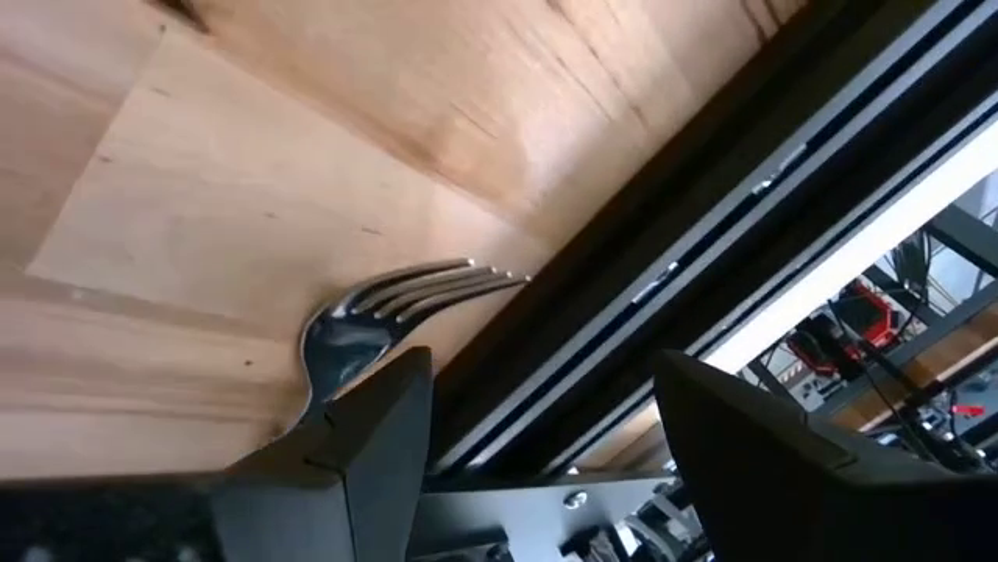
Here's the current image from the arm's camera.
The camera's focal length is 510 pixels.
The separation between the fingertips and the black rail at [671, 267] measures 43 mm.
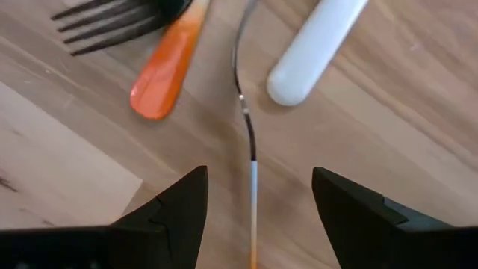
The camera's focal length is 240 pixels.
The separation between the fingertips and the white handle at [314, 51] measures 57 mm.
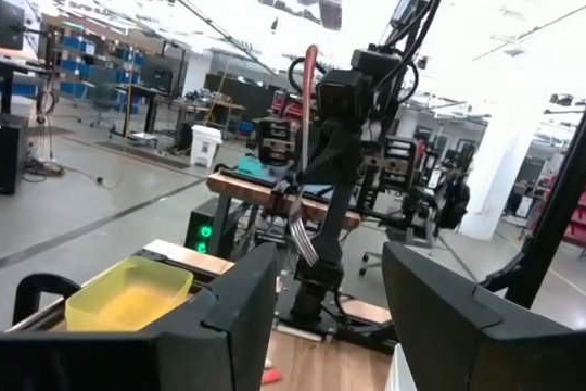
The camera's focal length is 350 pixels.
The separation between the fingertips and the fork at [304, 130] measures 284 mm.
